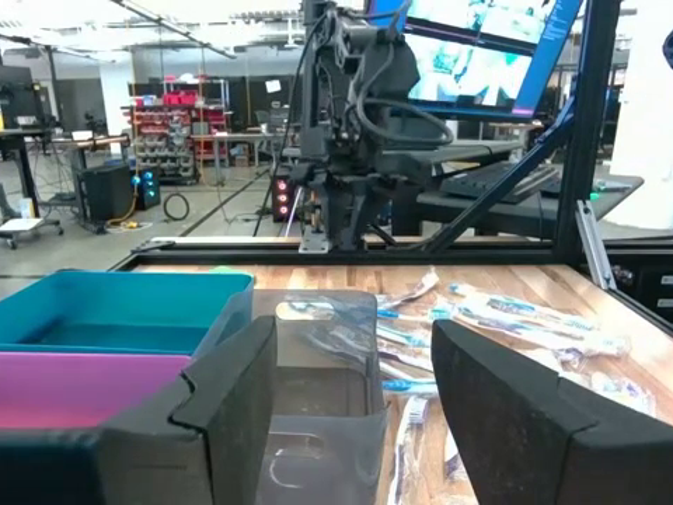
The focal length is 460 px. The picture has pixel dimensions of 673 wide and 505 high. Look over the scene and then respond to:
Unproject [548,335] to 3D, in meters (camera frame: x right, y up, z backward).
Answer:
(0.233, -0.092, -0.508)

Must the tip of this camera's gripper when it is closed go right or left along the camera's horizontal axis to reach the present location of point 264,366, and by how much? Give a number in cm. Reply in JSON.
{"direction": "left", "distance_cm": 1.9}

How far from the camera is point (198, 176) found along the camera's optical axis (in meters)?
4.443

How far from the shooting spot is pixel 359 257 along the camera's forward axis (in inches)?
29.47

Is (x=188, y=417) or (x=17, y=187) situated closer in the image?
(x=188, y=417)

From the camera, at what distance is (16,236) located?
3.022m

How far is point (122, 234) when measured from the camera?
311.3cm

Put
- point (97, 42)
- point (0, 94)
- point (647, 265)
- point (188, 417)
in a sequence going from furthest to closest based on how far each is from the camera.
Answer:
point (97, 42) > point (0, 94) > point (647, 265) > point (188, 417)

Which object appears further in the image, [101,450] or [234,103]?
[234,103]

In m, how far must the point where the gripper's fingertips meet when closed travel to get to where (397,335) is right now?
0.413

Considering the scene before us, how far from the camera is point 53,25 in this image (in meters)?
4.091

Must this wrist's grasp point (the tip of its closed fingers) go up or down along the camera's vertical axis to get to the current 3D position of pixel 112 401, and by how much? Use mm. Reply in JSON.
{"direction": "down", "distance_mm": 96}

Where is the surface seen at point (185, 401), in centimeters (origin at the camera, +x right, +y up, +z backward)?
(-2.2, -2.2, -6.4)

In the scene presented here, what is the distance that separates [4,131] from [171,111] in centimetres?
146.7

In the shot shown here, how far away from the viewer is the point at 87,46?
13.815 ft

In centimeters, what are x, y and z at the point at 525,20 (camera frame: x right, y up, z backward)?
(29.8, 36.7, -73.2)

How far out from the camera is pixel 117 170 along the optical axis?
138.05 inches

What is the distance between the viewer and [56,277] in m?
0.529

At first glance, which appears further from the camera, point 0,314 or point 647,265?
point 647,265

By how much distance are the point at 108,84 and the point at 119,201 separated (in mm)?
1558

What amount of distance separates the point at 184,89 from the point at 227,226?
1958 millimetres

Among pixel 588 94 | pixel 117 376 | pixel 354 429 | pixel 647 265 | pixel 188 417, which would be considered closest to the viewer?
pixel 188 417

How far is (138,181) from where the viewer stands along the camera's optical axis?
3715 mm

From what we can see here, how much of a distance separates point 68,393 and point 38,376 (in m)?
0.027

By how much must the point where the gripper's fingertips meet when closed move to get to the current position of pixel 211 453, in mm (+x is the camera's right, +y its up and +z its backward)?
(-21, -7, 51)

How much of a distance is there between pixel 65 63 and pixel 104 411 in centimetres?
497.9

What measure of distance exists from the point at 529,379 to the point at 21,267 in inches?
125.08
